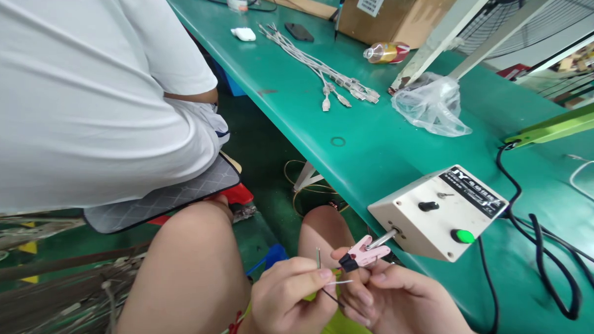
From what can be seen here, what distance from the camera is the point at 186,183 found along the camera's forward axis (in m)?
0.49

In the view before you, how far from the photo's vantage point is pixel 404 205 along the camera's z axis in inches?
6.45

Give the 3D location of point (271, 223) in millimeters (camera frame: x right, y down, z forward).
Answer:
(-147, 453, 927)

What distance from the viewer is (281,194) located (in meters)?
1.02

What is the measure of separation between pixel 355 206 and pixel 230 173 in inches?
17.13

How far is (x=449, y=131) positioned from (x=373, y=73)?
0.42 meters

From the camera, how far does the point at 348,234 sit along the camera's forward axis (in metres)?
0.36

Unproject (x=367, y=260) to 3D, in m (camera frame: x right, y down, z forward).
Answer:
(0.075, 0.132, 0.152)

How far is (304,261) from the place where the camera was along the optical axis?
158 mm

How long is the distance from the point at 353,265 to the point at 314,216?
10.99 inches

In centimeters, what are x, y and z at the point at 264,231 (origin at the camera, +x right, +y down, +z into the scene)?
(-18.1, 49.3, 88.9)

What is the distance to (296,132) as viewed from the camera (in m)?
0.29

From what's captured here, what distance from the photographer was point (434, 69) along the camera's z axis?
2.222ft

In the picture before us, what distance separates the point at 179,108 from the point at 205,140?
103 millimetres

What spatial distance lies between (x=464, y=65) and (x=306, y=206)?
3.568ft

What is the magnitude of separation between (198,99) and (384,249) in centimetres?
49.0

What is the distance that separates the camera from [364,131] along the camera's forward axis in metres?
0.32

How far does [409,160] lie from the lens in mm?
281

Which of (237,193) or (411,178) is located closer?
(411,178)
